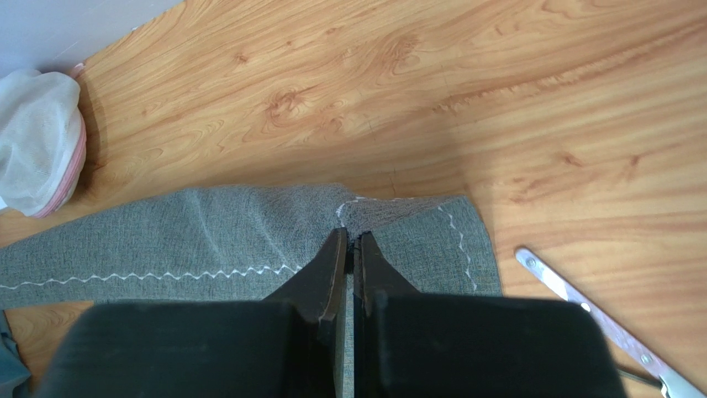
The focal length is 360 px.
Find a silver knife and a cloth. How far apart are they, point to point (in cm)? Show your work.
Silver knife: pixel (627, 340), depth: about 24.5 cm
Cloth: pixel (42, 129), depth: about 41.0 cm
Offset across the image: about 57.9 cm
Depth offset = 41.0 - 24.5 = 16.5 cm
Total distance = sqrt(offset across the image^2 + depth offset^2) = sqrt(57.9^2 + 16.5^2) = 60.2 cm
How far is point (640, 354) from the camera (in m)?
0.243
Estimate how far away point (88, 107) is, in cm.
45.8
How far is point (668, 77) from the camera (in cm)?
23.5
